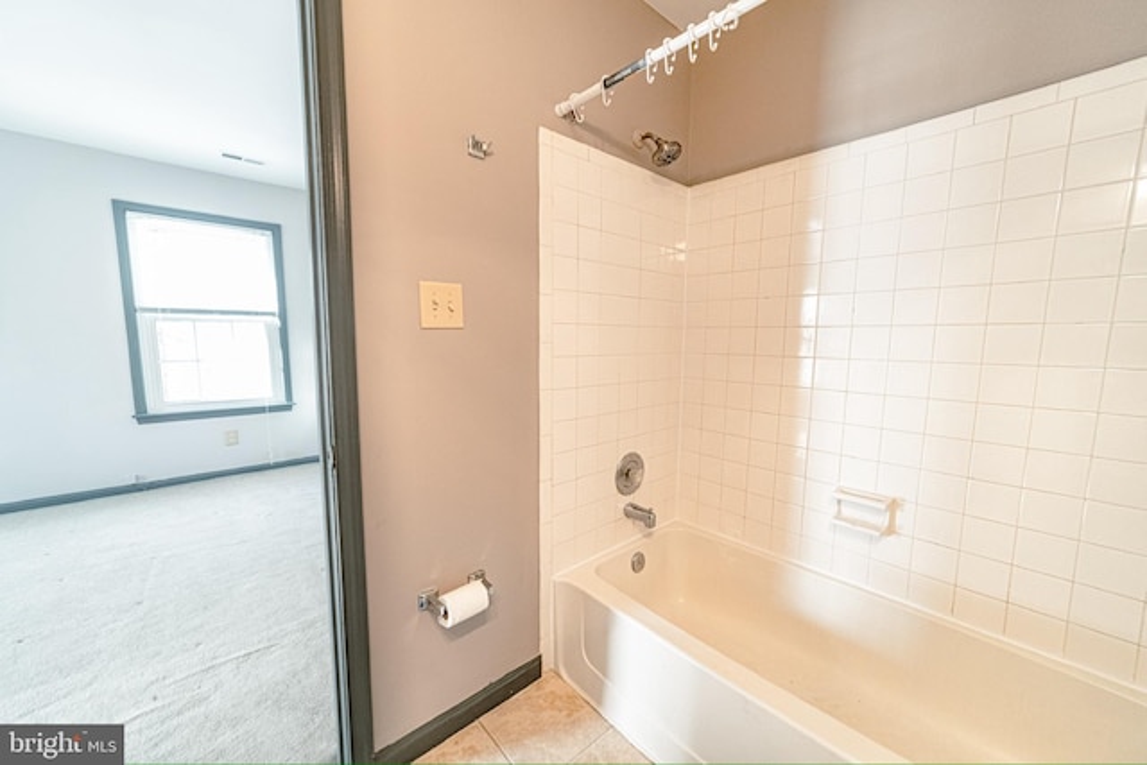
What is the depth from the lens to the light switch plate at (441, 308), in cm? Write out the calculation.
Edge pixels: (441, 282), (441, 329)
True size across the line of sight ≈ 13.5 cm
Size in the image = 329 − 282 = 47 px
Focal length ≈ 420 px
Depth = focal length × true size ÷ size in the image = 420 × 13.5 ÷ 47 = 120.6 cm
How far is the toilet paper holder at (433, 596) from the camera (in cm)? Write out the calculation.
Edge pixels: (417, 604), (488, 580)
True size across the line of sight ≈ 22.5 cm
Size in the image = √((488 − 417)² + (604 − 580)²) = 75 px
Depth = focal length × true size ÷ size in the image = 420 × 22.5 ÷ 75 = 126.0 cm
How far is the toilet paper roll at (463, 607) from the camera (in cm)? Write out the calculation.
Edge pixels: (437, 617), (489, 592)
True size across the line of sight ≈ 17.1 cm
Size in the image = √((489 − 437)² + (617 − 592)²) = 58 px
Depth = focal length × true size ÷ size in the image = 420 × 17.1 ÷ 58 = 123.8 cm
